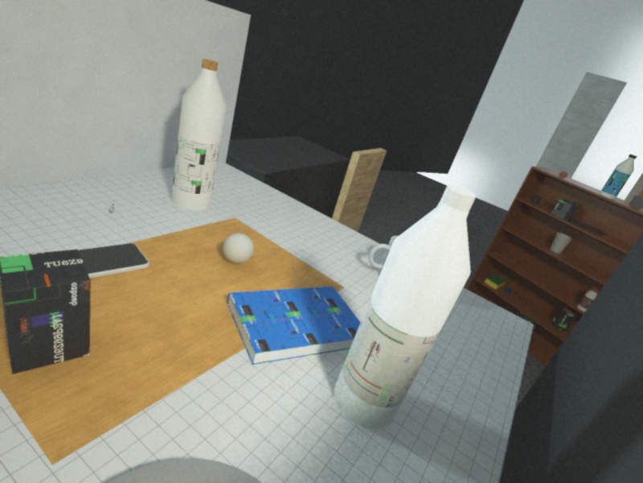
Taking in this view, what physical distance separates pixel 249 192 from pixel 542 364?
69.02 inches

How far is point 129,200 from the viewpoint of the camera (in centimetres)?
84.4

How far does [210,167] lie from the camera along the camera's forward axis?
0.856 meters

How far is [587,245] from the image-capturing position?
191.8cm

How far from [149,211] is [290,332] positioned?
44.7 centimetres

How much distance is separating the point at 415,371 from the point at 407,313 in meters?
0.091

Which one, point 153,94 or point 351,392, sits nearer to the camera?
point 351,392

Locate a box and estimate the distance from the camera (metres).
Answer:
(45,307), 0.412 metres

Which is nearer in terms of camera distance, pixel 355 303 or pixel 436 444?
pixel 436 444

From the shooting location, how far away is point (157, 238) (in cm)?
74.2

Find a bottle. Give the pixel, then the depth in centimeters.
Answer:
(406,312), 41.8 centimeters

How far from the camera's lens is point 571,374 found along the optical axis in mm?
674

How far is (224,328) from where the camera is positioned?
582mm

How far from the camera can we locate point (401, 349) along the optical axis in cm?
43.7

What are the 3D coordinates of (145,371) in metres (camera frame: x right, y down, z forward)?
(-0.215, 0.158, 0.478)

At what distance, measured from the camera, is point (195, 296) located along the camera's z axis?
2.053 ft

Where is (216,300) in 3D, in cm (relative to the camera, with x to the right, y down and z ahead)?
(-16.9, 9.5, 63.1)

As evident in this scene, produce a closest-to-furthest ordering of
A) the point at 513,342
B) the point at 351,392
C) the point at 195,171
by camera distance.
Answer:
the point at 351,392, the point at 513,342, the point at 195,171

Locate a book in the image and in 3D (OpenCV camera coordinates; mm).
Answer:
[292, 322], at (-45, 124, 601)

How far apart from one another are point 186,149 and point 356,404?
612 millimetres
